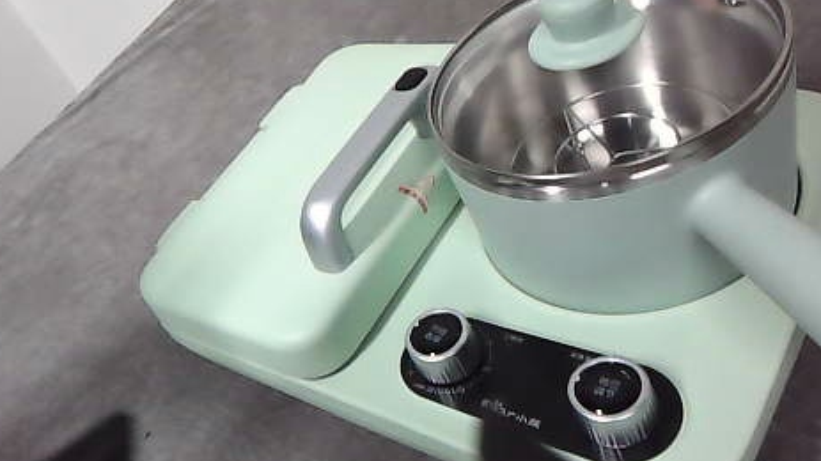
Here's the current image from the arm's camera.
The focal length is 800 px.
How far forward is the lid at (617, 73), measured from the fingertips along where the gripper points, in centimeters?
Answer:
27.2
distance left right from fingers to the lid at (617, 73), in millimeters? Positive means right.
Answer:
+147
